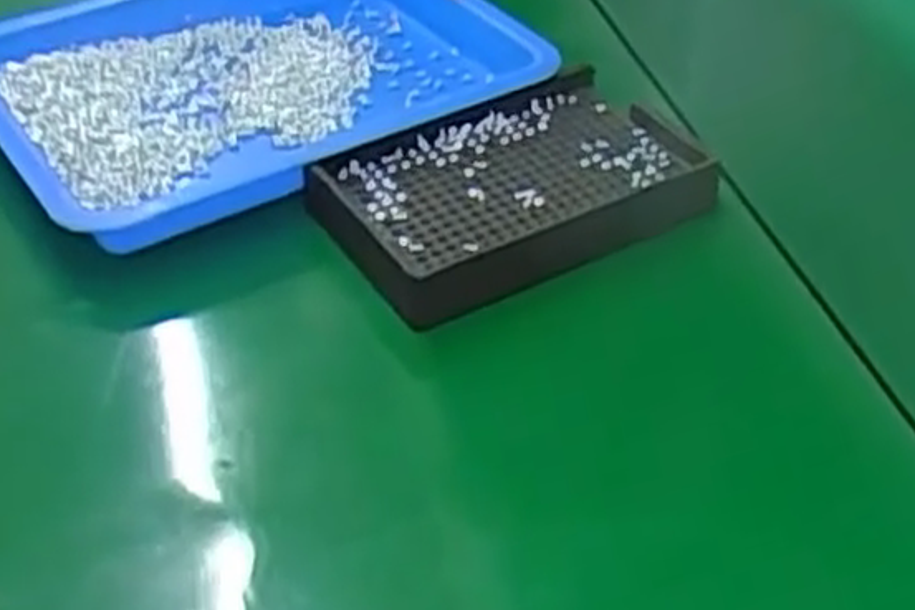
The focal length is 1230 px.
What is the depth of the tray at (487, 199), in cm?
47.9
